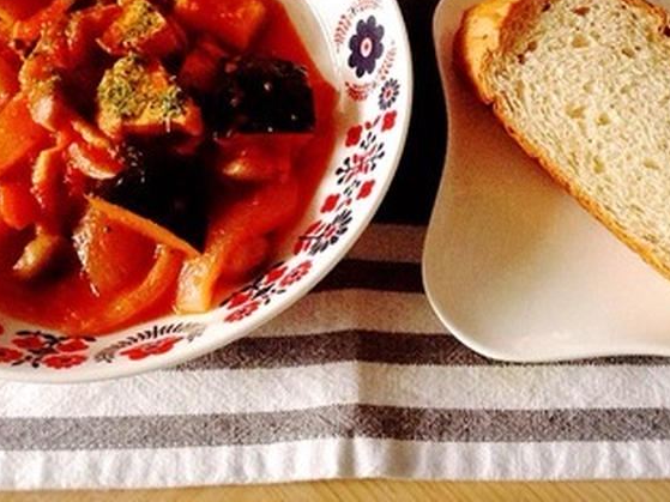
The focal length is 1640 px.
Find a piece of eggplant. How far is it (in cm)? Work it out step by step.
Location: (261, 97)
Edge pixels: (209, 102), (312, 94)
Span in pixels = √((312 − 209)² + (102 − 94)²) = 103 px
Actual span ≈ 4.5 cm
Distance = focal length × actual span / span in pixels = 1640 × 4.5 / 103 = 71.7 cm
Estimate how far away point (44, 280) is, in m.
0.708
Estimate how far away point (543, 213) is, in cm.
75.5
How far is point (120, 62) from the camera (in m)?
0.719
